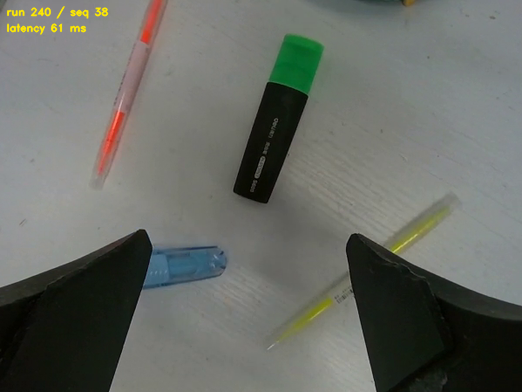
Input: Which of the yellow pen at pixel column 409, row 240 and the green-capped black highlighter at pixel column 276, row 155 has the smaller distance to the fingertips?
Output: The green-capped black highlighter, it's closer.
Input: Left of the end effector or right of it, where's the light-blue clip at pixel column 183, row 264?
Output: Left for the light-blue clip at pixel column 183, row 264.
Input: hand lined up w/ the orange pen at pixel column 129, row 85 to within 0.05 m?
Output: No
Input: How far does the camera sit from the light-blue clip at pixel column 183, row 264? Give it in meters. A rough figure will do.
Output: Its depth is about 0.22 m.
